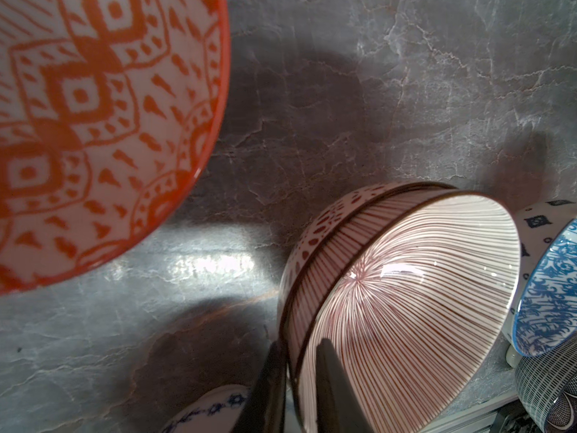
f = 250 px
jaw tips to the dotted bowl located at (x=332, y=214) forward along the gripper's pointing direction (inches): 0.9
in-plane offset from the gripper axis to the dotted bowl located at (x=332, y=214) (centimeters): right by 1.2 / up by 4.3
